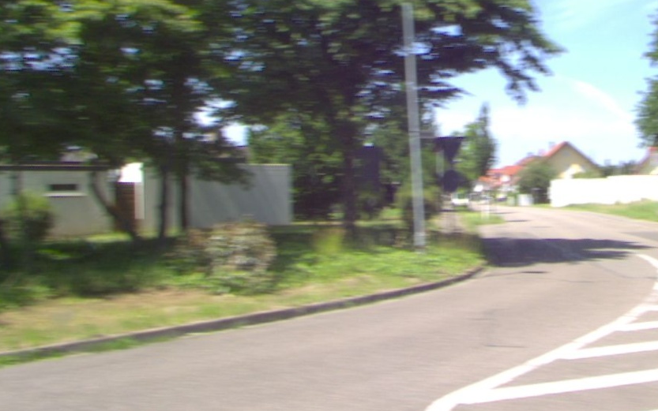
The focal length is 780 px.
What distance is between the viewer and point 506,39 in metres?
17.1

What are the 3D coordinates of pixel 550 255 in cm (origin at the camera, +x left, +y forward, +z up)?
(-528, 1796, -116)

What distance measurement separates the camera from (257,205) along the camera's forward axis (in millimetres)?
31282

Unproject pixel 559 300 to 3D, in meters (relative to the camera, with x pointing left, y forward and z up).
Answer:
(-3.22, 10.50, -1.29)

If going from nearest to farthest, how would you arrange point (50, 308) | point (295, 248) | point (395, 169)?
point (50, 308) < point (295, 248) < point (395, 169)

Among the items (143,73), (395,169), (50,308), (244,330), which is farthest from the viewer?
(395,169)

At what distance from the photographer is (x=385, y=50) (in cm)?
1941

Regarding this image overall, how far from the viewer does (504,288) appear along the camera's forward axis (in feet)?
40.7

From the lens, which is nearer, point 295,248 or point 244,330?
point 244,330

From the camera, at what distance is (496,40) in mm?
15357

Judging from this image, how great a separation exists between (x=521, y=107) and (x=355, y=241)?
20.1ft

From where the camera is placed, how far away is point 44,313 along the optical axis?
9.90 meters

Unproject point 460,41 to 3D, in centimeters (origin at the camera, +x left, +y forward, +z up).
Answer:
(-325, 1886, 391)

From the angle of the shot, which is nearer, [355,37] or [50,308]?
[50,308]

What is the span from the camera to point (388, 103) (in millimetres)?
16758

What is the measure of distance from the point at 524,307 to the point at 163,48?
1071cm

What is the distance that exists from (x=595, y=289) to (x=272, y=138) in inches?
1089

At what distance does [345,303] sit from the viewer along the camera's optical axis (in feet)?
36.0

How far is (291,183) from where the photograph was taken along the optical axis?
3189 cm

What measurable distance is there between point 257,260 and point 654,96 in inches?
1717

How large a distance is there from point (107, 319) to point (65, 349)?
1.03m

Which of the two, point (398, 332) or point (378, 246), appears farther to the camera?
point (378, 246)

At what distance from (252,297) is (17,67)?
5565 mm
